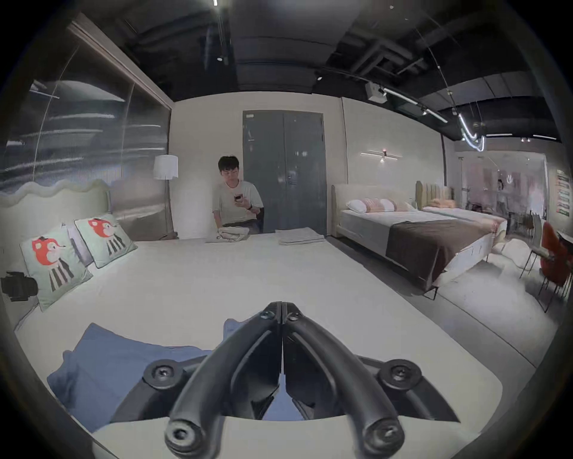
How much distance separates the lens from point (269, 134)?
2594mm

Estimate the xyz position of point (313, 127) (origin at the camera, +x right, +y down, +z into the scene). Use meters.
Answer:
(0.488, -1.845, 2.677)

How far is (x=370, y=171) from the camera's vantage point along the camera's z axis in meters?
2.988

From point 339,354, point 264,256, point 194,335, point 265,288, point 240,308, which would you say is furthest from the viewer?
point 264,256

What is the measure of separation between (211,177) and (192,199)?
49.3 cm

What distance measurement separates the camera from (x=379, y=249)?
1736 millimetres

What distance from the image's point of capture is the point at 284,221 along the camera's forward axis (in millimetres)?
2955

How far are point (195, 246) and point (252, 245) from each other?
15.23 inches

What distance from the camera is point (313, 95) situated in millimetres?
2527

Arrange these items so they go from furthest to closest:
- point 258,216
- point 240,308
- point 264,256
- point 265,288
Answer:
point 258,216 > point 264,256 > point 265,288 > point 240,308

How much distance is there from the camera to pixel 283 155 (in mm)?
2711

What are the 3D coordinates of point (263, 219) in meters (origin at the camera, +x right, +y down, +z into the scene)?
(-0.265, -0.122, 1.919)

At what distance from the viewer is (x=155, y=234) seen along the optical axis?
2.013 meters

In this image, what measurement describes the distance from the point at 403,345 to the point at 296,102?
11.233 feet

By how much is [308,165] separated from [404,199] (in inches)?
85.74

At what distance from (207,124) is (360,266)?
3099 millimetres

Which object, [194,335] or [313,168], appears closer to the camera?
[194,335]

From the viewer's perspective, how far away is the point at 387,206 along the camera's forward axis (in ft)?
8.341

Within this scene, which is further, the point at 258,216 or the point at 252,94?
the point at 252,94

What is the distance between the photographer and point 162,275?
24.11 inches

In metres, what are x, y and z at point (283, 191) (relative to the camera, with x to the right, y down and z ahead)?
(-0.051, -0.660, 2.842)

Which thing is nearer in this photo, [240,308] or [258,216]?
[240,308]

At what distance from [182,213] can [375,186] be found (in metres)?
3.566
